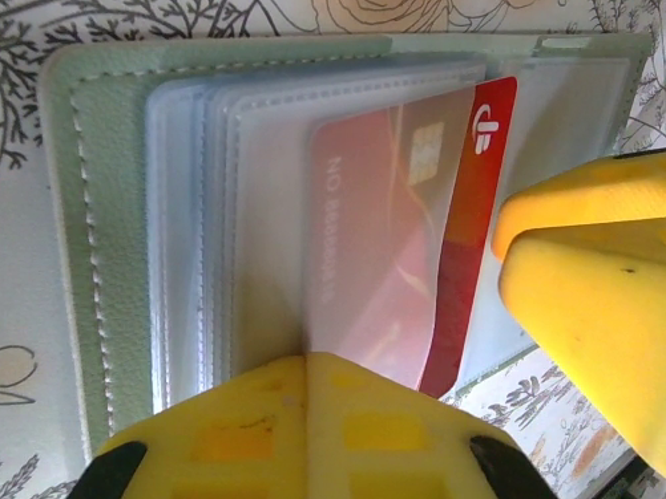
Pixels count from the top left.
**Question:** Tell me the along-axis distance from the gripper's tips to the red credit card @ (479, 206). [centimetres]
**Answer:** around 3 cm

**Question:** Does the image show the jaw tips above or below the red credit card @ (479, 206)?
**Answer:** below

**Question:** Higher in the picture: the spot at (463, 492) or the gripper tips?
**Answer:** the gripper tips

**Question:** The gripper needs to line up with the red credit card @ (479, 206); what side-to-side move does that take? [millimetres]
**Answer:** right 39 mm

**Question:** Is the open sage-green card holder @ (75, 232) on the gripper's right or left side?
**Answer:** left

